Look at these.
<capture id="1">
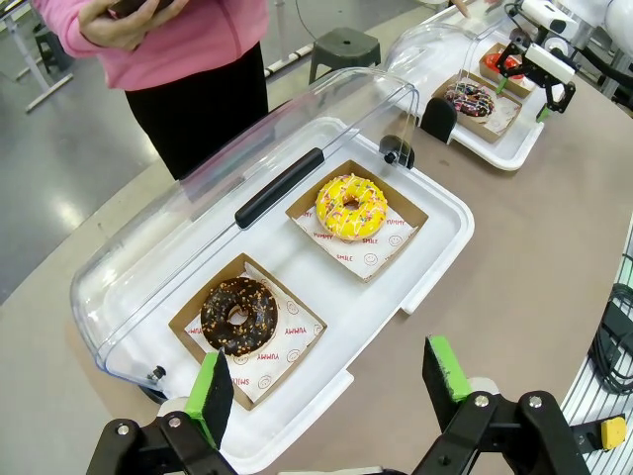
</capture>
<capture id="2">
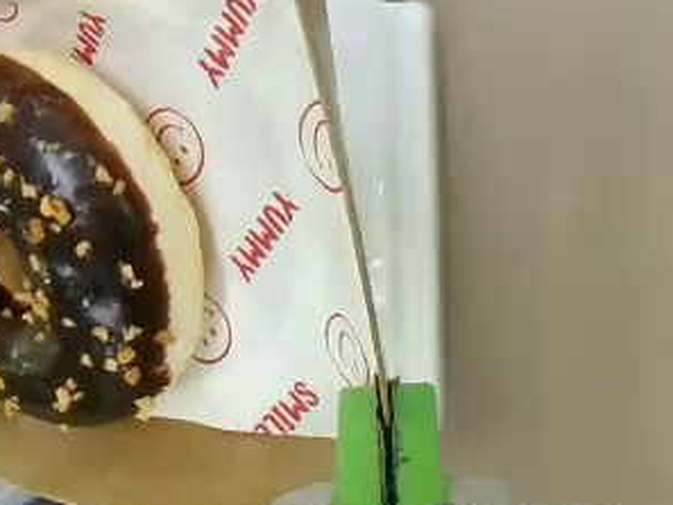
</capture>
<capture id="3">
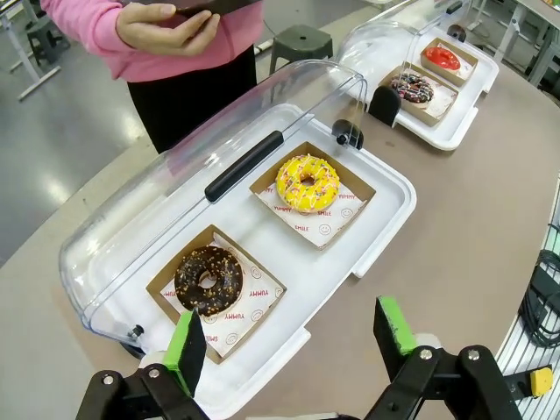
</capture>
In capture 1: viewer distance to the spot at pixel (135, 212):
62.6 inches.
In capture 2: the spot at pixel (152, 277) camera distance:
6.8 inches.
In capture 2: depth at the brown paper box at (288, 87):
6.3 inches.
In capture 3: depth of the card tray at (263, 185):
18.9 inches.
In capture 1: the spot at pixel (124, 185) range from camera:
66.5 inches.
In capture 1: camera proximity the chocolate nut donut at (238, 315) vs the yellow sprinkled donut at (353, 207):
The chocolate nut donut.
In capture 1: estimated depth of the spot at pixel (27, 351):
49.4 inches.
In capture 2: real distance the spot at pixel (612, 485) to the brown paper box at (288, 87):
8.4 inches.
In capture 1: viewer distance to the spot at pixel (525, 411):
3.3 inches.
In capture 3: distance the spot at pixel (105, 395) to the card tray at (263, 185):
16.4 inches.
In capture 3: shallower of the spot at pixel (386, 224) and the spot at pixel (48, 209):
The spot at pixel (386, 224).
